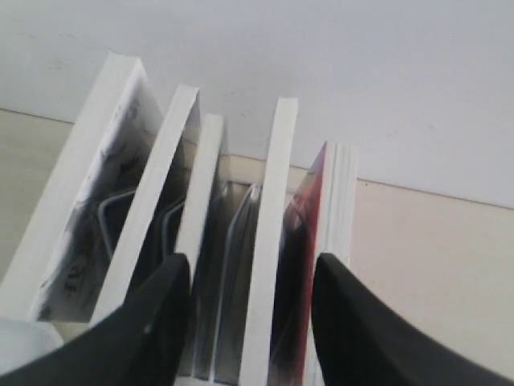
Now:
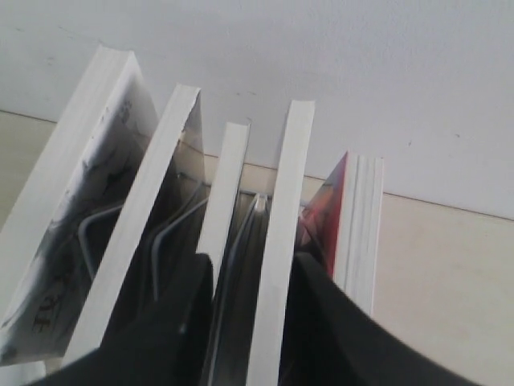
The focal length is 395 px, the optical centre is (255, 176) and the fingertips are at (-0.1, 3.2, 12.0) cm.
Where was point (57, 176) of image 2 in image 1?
[79, 164]
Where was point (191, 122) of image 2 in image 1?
[192, 120]
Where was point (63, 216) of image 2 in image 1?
[86, 197]
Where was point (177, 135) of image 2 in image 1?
[180, 132]
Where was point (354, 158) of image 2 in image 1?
[332, 147]
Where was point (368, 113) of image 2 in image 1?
[348, 107]
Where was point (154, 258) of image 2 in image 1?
[164, 232]
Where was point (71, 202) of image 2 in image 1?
[92, 185]
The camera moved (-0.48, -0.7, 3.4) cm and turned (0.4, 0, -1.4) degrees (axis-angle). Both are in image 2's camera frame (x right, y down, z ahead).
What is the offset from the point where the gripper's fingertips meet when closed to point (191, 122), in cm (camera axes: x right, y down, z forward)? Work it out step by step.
Match in image 1: (192, 120)
Lens distortion: small
With the camera's turn undone = (192, 120) rotated by (-0.4, 0, 1.4) degrees = (193, 121)
Disparity in x = 193 - 191 = 2 px, too small to triangulate
Depth ≈ 19.9 cm
Right of the camera = (x - centre x) · depth / focal length = (191 - 255) · 19.9 / 395 = -3.2 cm
Down from the camera = (y - centre y) · depth / focal length = (122 - 176) · 19.9 / 395 = -2.7 cm
From the fingertips = (right, down, depth) - fingertips = (-3.2, -2.7, 19.9) - (-0.1, 3.2, 12.0) = (-3.1, -5.9, 7.9) cm
Would the fingertips close on that exact spot? no
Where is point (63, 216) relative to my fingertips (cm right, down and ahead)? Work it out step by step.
Match in image 1: (86, 197)
Lens distortion: small
With the camera's turn undone = (86, 197) rotated by (-0.4, 0, 1.4) degrees = (85, 196)
Disparity in x = 85 - 63 = 22 px
Pixels from centre = 85 - 255 = -170 px
Depth = (focal length · move right - pixels from centre · move ahead) / disparity = (395 · (-0.48) - (-170) · 3.4) / 22 = (-189.6 - (-578)) / 22 = 388.4 / 22 = 17.7 cm
Right of the camera = (x - centre x) · depth / focal length = (63 - 255) · 17.7 / 395 = -8.6 cm
Down from the camera = (y - centre y) · depth / focal length = (216 - 176) · 17.7 / 395 = 1.8 cm
From the fingertips = (right, down, depth) - fingertips = (-8.6, 1.8, 17.7) - (-0.1, 3.2, 12.0) = (-8.5, -1.4, 5.7) cm
Would the fingertips close on that exact spot? no
